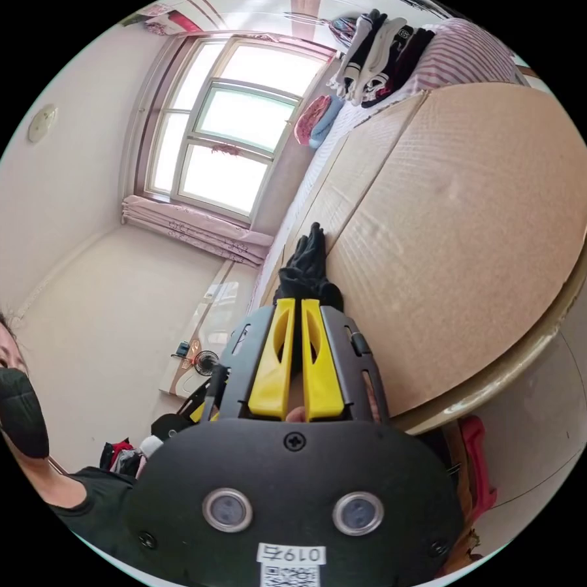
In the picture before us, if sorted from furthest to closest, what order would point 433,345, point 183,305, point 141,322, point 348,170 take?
1. point 183,305
2. point 141,322
3. point 348,170
4. point 433,345

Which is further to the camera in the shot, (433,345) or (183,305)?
(183,305)

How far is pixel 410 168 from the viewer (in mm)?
208

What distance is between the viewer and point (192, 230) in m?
3.398

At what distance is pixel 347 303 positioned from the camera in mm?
278

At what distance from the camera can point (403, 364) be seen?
14.6 cm

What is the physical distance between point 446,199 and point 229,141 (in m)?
4.024

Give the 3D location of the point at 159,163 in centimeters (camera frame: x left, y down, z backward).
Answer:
(285.4, -279.4, -272.9)

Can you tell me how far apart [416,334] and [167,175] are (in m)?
4.761

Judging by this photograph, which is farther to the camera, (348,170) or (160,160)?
(160,160)

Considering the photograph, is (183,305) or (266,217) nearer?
(183,305)

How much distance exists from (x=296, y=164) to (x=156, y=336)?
3564mm

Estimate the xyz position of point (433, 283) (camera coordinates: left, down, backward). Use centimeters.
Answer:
(-13.0, -1.0, -14.1)

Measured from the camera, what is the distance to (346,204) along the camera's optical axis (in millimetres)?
423

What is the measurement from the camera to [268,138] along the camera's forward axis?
9.019 feet

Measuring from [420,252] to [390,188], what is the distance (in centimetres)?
15.4

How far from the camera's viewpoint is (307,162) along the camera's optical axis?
2.762 m

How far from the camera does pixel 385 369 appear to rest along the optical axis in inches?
6.46

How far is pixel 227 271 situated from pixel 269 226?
4.030 ft

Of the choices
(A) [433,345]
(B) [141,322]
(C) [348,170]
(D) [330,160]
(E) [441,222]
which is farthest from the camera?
(B) [141,322]

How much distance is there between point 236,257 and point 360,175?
11.929 ft

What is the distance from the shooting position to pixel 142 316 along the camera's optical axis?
2.253 m

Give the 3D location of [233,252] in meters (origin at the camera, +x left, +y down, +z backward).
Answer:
(1.253, -0.864, -3.678)
